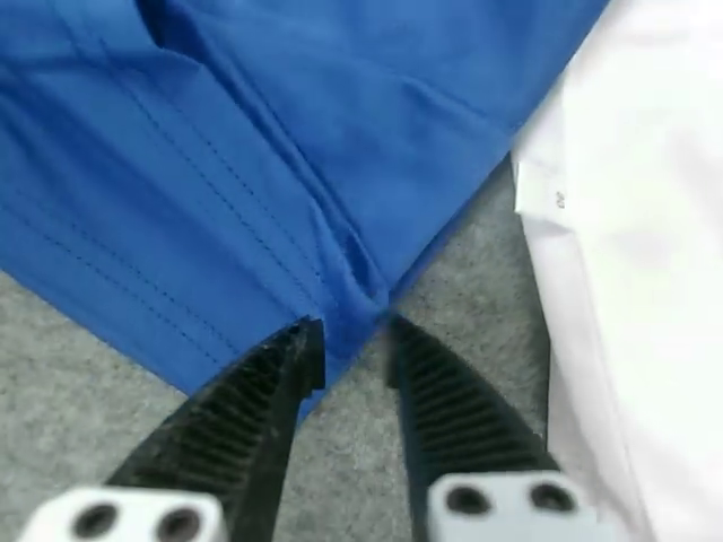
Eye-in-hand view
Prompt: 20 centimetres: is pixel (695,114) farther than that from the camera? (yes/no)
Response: no

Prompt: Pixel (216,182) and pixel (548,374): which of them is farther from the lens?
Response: pixel (548,374)

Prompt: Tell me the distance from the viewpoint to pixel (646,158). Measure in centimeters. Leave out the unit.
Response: 13.8

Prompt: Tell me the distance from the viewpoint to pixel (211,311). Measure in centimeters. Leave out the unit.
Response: 13.8

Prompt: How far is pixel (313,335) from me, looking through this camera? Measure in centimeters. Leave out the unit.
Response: 12.4

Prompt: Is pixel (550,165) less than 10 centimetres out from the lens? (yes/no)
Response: no

